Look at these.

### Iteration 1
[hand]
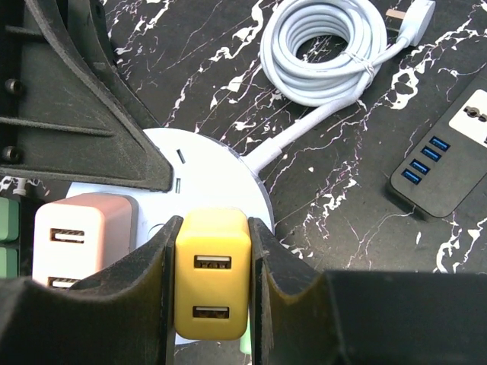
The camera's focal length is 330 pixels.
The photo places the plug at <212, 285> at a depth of 10.9cm.
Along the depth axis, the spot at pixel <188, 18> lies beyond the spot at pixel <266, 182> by 7.6cm.

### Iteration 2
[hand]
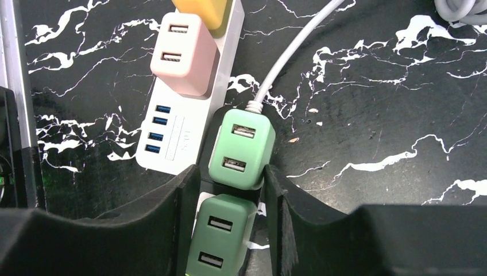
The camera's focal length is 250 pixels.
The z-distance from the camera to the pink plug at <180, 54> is 14.5cm.
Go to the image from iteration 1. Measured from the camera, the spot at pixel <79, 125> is 14.9cm away.

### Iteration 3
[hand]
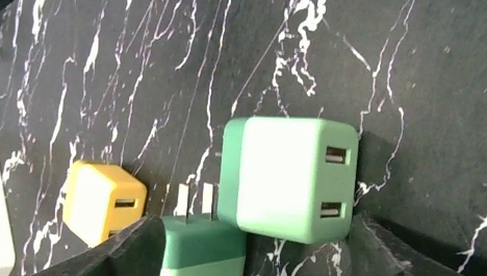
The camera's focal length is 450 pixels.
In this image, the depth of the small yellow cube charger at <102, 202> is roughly 24.2cm.

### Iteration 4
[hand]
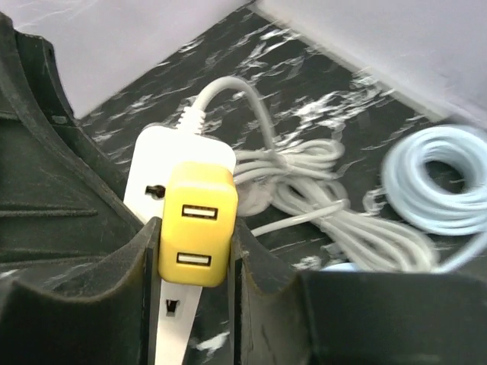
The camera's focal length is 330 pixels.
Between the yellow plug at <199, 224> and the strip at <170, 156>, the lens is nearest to the yellow plug.
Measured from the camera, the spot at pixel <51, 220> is 13.9cm away.
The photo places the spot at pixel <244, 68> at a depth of 49.5cm.
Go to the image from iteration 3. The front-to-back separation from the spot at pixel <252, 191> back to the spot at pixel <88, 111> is 16.9cm.
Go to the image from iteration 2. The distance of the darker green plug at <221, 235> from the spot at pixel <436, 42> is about 21.9cm.

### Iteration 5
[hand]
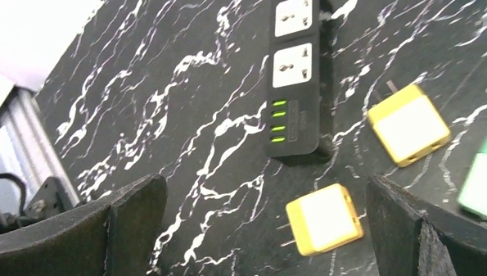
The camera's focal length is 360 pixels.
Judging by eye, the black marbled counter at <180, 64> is 42.4cm from the camera.
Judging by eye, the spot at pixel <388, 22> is 29.0cm from the camera.
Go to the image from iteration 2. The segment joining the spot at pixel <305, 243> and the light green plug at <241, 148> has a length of 8.3cm.
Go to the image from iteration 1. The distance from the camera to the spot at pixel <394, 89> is 30.2cm.
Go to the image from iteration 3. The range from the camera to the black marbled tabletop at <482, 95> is 12.7cm.
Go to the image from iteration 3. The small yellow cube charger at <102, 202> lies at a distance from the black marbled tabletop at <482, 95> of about 18.9cm.
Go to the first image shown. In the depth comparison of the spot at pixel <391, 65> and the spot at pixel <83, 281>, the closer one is the spot at pixel <83, 281>.
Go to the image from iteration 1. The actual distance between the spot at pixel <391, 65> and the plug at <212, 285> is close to 28.7cm.
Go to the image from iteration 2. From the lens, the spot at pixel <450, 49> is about 19.3cm away.
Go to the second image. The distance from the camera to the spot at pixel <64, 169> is 23.0cm.
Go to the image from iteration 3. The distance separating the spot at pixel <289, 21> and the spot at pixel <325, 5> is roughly 1.8cm.
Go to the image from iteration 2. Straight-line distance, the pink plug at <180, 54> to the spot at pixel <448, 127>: 19.9cm.
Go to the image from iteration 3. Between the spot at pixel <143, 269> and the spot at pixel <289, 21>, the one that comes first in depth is the spot at pixel <143, 269>.
